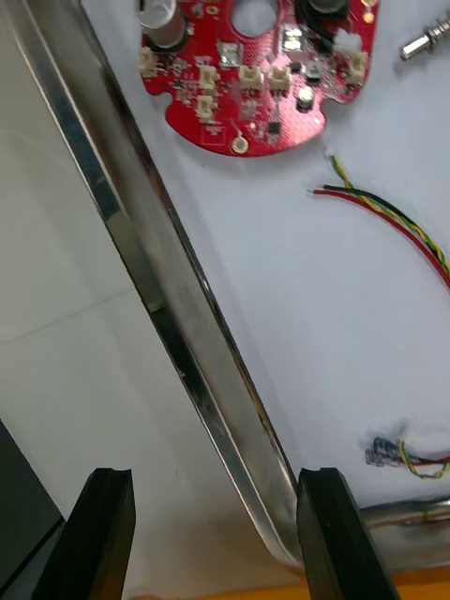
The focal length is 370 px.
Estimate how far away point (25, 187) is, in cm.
19.3
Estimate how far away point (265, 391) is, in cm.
19.9
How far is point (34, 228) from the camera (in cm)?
19.9
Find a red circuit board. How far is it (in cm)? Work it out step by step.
Position in the image: (248, 119)
Edges: (142, 78), (366, 78)
Apparent size = 366 - 142 = 224 px
True size ≈ 8.8 cm
Depth = focal length · true size / apparent size = 370 · 8.8 / 224 = 14.5 cm
